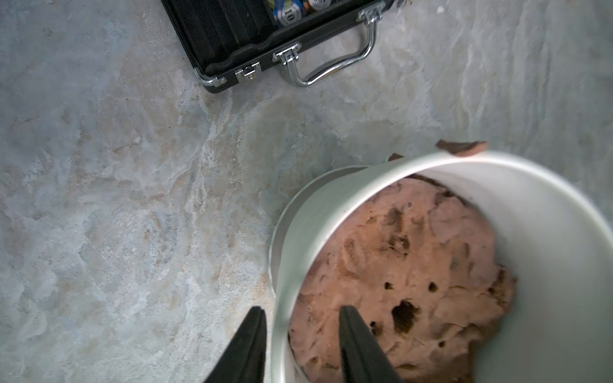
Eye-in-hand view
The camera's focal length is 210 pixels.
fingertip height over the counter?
The drop is 0.17 metres.
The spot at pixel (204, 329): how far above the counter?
It's 0.00 metres up.
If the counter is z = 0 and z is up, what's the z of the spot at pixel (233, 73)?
It's 0.03 metres up.
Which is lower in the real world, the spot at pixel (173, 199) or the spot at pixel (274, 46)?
The spot at pixel (173, 199) is lower.
